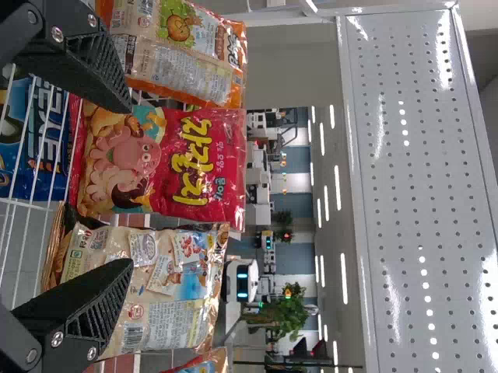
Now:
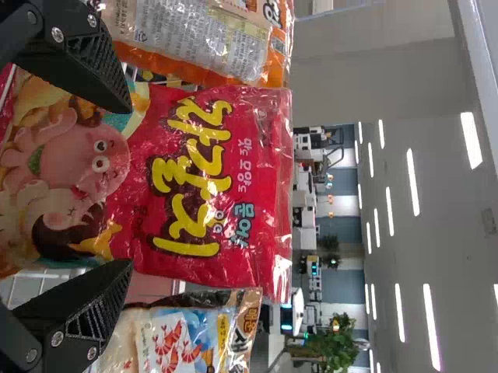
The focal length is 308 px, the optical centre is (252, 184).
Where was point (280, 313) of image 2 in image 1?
[236, 283]
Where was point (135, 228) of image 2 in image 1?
[162, 190]
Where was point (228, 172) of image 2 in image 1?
[211, 160]
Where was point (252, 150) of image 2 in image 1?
[223, 148]
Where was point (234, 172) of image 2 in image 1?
[214, 161]
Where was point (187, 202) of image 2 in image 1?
[190, 177]
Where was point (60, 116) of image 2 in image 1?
[120, 131]
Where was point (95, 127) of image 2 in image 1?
[141, 137]
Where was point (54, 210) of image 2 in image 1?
[122, 181]
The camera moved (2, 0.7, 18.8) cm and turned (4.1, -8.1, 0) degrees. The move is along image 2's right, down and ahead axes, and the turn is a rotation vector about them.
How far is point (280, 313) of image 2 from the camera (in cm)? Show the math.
Same point in image 1: (236, 283)
Lens distortion: small
With the camera's turn undone = (236, 283) rotated by (-4.1, 8.1, 0) degrees = (280, 308)
Shift in y = 308 - 313 = -5 px, too small to triangulate
Depth ≈ 395.9 cm
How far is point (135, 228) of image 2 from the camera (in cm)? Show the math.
Same point in image 1: (162, 190)
Lens distortion: small
With the camera's turn undone = (162, 190) rotated by (-4.1, 8.1, 0) degrees = (207, 212)
Shift in x = 207 - 135 = 72 px
Pixels from centre = 207 - 252 = -45 px
Depth = (focal length × move right - pixels from centre × move ahead) / shift = (308 × 2 - (-45) × 18.8) / 72 = (616 - (-846)) / 72 = 1462 / 72 = 20.3 cm
